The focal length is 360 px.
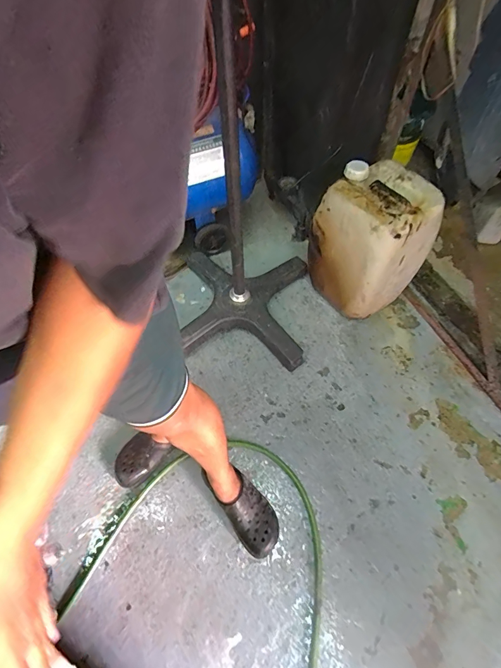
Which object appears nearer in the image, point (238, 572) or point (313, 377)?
point (238, 572)

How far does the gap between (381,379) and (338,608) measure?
64.4 cm

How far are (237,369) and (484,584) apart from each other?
883mm

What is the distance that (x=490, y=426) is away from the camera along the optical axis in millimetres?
1118

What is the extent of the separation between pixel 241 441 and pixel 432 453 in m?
0.574

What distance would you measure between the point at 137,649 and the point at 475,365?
4.064 feet

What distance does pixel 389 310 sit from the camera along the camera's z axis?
134.2 cm

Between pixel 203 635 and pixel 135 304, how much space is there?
97.2 centimetres

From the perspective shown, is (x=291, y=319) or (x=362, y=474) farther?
(x=291, y=319)

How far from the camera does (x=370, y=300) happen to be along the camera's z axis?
1.183 m

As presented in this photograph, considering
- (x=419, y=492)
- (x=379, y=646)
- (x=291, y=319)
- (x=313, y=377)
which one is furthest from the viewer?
(x=291, y=319)

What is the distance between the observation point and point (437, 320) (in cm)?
129.9

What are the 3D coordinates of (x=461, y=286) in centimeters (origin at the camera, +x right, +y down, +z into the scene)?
(79.7, -18.1, 135.7)

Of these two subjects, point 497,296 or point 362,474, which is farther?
point 497,296

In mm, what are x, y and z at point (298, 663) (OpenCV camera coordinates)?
(111, 762, 846)

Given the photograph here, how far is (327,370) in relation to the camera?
3.997 feet

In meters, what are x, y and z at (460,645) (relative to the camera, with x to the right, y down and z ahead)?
(0.504, 0.746, 0.875)

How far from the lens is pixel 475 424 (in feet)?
3.681

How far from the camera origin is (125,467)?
3.337 feet

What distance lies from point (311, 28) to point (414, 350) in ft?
3.686

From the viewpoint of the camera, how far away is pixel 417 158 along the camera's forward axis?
1.942m

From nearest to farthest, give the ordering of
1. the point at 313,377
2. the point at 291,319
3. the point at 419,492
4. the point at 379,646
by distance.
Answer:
the point at 379,646 → the point at 419,492 → the point at 313,377 → the point at 291,319

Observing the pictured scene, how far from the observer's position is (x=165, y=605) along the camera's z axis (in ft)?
2.958
